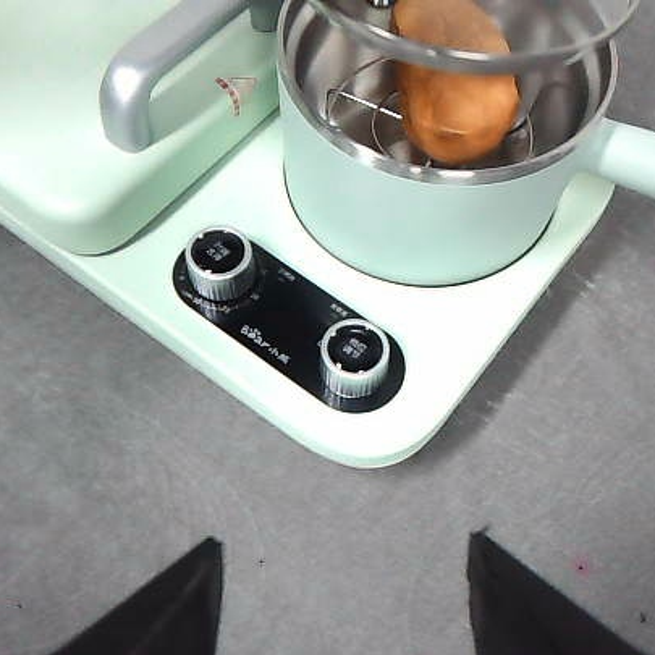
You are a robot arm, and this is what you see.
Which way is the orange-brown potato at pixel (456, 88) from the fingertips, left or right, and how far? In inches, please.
Right: 2.0 inches.

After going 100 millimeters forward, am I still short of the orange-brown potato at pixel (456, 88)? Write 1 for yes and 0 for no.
1

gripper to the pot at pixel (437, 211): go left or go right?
Right.

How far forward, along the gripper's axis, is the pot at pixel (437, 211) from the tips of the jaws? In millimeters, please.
222 millimeters.

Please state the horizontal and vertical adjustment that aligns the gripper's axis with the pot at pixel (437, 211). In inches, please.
Right: 1.6 inches; up: 1.1 inches.

